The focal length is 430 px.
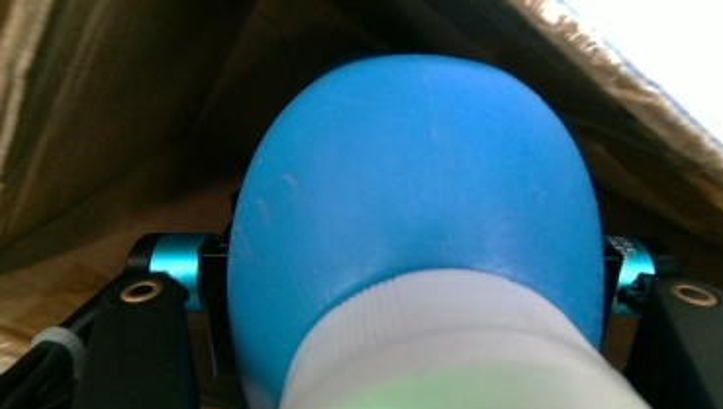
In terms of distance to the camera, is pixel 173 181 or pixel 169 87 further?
pixel 173 181

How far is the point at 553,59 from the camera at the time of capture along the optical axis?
0.224 feet

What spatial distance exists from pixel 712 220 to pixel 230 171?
0.181 metres

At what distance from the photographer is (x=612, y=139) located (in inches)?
3.32

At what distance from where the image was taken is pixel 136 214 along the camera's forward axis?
0.128 meters

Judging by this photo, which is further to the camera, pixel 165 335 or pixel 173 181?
pixel 173 181

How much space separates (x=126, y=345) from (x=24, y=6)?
0.049 metres

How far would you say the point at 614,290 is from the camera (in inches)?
3.55

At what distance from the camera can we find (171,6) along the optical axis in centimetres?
10.4

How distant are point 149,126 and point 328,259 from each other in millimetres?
102

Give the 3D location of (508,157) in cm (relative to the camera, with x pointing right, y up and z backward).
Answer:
(2.5, 0.8, -7.4)

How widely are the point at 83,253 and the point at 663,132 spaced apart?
121 millimetres

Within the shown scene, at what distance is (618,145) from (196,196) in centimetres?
14.1

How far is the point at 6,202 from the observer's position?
7.4 centimetres

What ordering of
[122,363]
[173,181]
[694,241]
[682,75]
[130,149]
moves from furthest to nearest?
[682,75] > [173,181] > [130,149] > [694,241] > [122,363]

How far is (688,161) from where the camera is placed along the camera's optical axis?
0.069 m

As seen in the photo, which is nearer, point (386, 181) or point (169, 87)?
point (386, 181)

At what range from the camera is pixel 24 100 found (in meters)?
0.061

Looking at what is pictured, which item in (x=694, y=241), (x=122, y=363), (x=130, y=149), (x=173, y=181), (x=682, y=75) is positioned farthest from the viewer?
(x=682, y=75)

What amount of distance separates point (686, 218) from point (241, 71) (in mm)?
186

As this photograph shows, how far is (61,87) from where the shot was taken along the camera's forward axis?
71 millimetres

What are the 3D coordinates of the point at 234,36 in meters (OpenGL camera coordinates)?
(-0.058, 0.076, -0.191)

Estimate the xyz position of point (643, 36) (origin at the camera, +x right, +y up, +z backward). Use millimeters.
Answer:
(144, 86, -219)
